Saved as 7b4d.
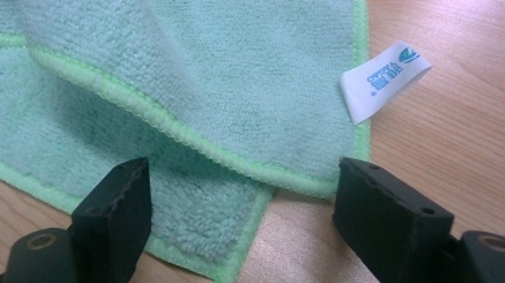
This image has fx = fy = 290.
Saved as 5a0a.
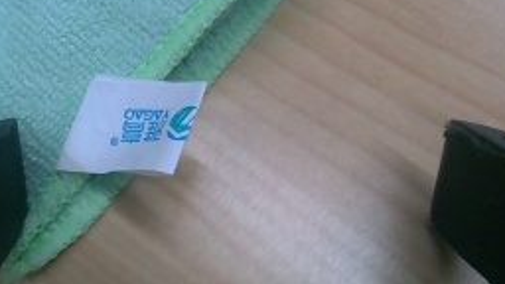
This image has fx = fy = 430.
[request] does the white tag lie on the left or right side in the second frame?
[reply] Left.
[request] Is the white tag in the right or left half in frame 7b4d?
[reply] Right.
